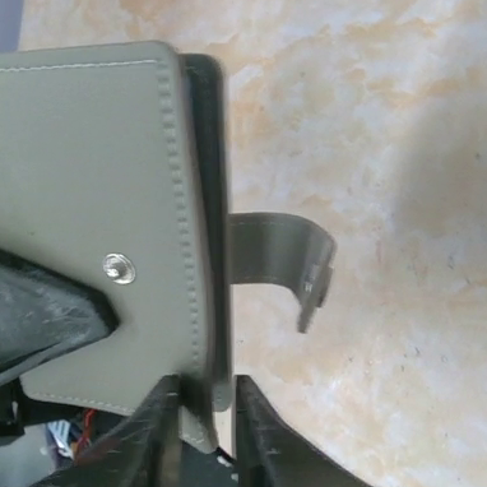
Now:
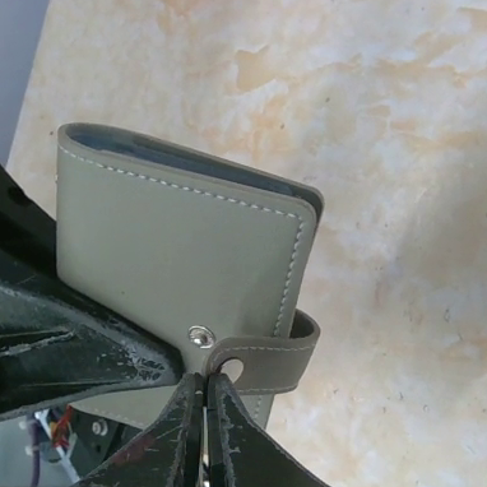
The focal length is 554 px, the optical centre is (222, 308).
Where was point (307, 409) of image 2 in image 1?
[326, 383]
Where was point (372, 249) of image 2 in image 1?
[367, 211]
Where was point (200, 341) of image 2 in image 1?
moved
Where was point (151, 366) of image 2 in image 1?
moved
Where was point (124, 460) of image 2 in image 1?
on the gripper
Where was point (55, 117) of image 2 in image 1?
hidden
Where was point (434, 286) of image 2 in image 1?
[434, 235]
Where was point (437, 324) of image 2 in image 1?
[443, 273]
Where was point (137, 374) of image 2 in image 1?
moved
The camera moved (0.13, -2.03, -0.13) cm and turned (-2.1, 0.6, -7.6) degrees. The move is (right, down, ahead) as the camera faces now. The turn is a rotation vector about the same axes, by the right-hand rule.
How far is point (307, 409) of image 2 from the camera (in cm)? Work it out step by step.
Match in image 1: (326, 383)
Lens distortion: small
Corrected for the turn = (326, 383) rotated by (2.1, -0.6, 7.6) degrees = (310, 375)
Shift in y = 375 - 409 = -34 px
Pixels from centre = 375 - 308 = 67 px
Depth = (focal length × move down - pixels from centre × move ahead) / shift = (554 × (-2.03) - 67 × (-0.13)) / (-34) = (-1124.62 - (-8.71)) / (-34) = -1115.91 / (-34) = 32.8 cm
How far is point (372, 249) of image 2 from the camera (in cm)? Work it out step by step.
Match in image 1: (367, 211)
Lens distortion: small
Corrected for the turn = (367, 211) rotated by (2.1, -0.6, 7.6) degrees = (375, 210)
Shift in y = 210 - 249 = -39 px
Pixels from centre = 210 - 308 = -98 px
Depth = (focal length × move down - pixels from centre × move ahead) / shift = (554 × (-2.03) - (-98) × (-0.13)) / (-39) = (-1124.62 - 12.74) / (-39) = -1137.36 / (-39) = 29.2 cm
